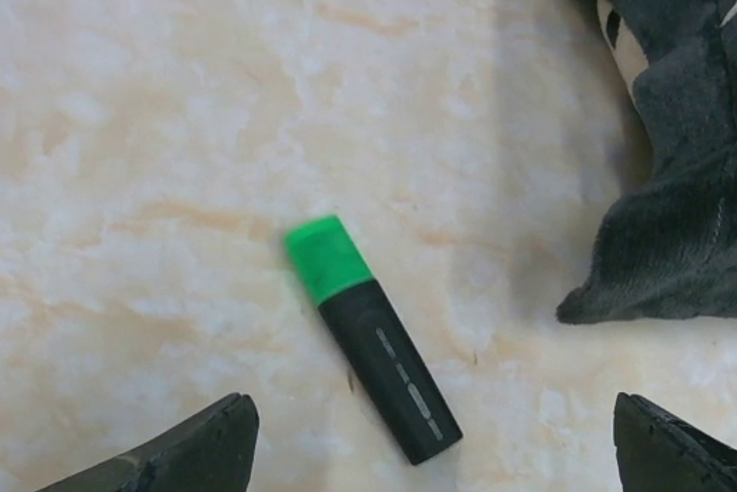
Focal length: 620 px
So is the green cap left of the fingers, or right of them? Left
Along the approach vector, what's the offset from the TCP to the black marker? Round it. Say it as you would aloud. Three inches
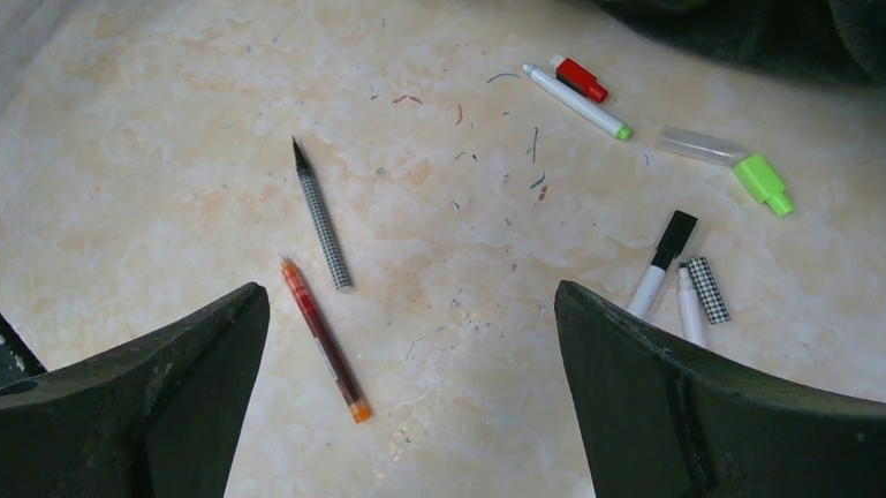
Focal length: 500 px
So is the green cap at <756, 174> left of the fingers, or right of them? Right
Along the approach vector, what's the offset from the TCP to the pen at <610, 123>? Round it. Say it as you would aloud. Six inches
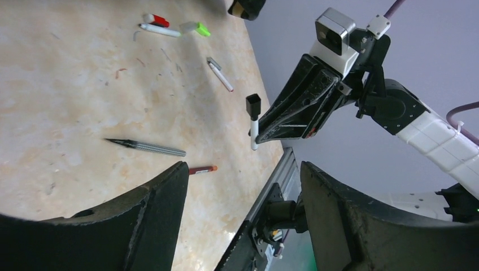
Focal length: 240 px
So is the red pen at <210, 169> left of the fingers, or right of them? Left
Along the approach vector, what's the offset from the TCP to the red pen at <210, 169>? Round it. Say it as you would aloud. Five inches
